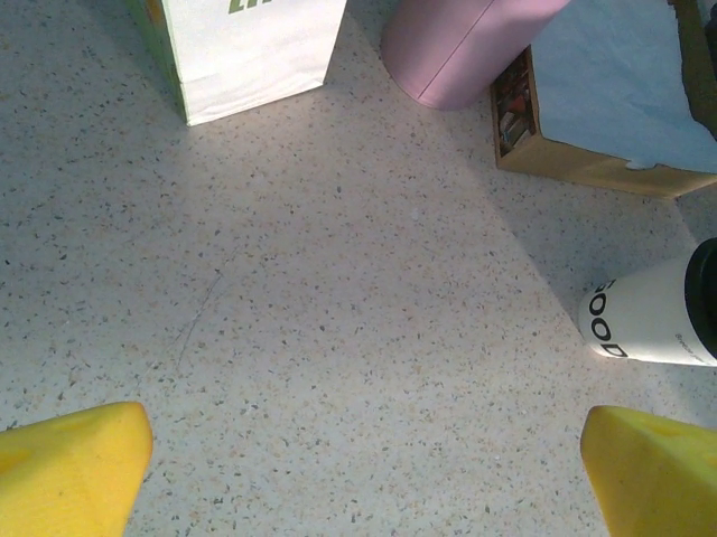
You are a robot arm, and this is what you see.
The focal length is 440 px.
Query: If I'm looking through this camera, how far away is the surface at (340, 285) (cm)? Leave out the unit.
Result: 31
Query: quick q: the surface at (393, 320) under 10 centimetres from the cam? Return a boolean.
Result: false
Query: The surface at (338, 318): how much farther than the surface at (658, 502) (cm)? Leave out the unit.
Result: 24
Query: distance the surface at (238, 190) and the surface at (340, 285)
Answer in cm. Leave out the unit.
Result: 10
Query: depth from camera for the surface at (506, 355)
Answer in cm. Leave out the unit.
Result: 34
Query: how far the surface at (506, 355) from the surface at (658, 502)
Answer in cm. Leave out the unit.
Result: 28
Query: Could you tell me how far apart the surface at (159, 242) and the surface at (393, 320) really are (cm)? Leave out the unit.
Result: 17
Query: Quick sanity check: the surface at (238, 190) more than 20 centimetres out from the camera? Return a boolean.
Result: true
